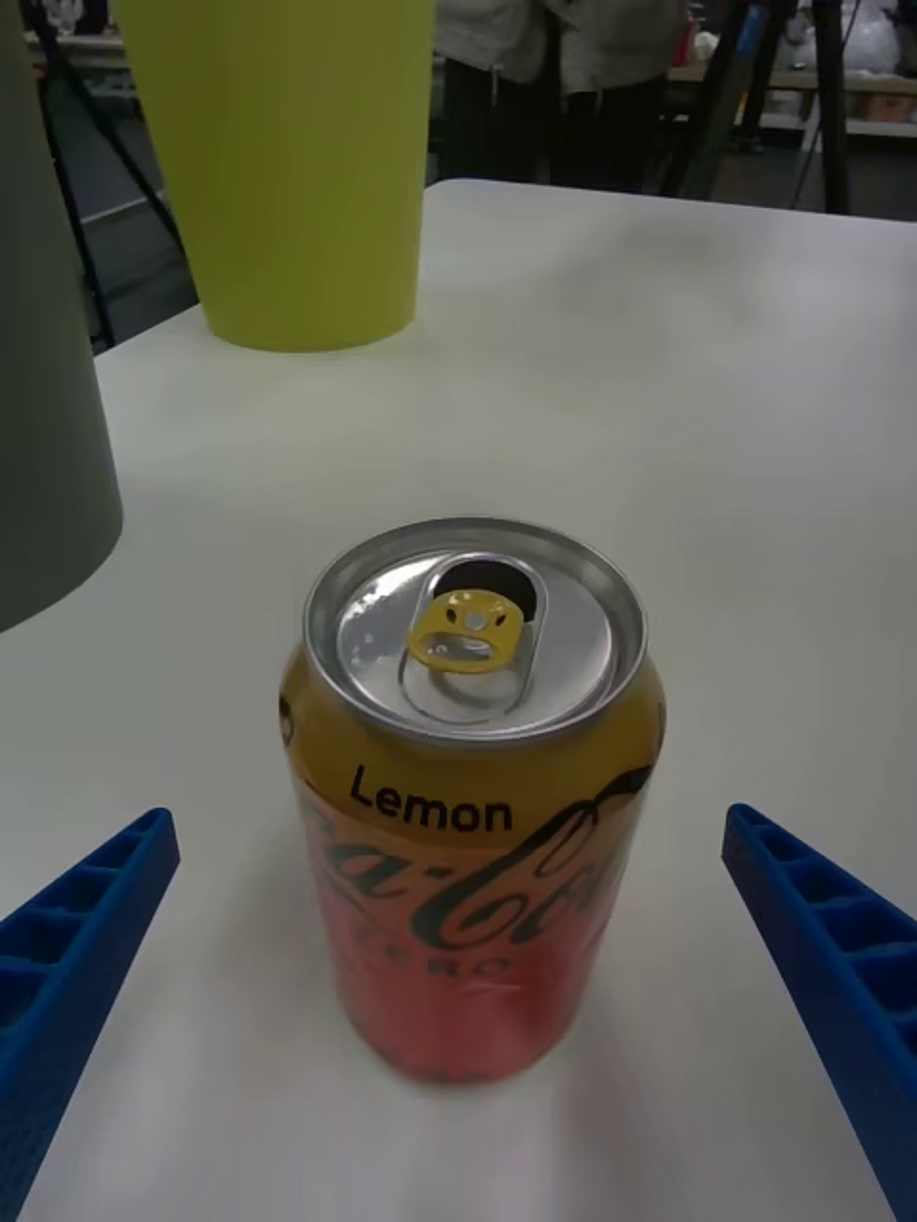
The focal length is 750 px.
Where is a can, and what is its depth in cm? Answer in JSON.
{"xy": [472, 760], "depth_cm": 10.5}
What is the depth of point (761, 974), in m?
0.203
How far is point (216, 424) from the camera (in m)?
0.438
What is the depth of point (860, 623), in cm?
31.5
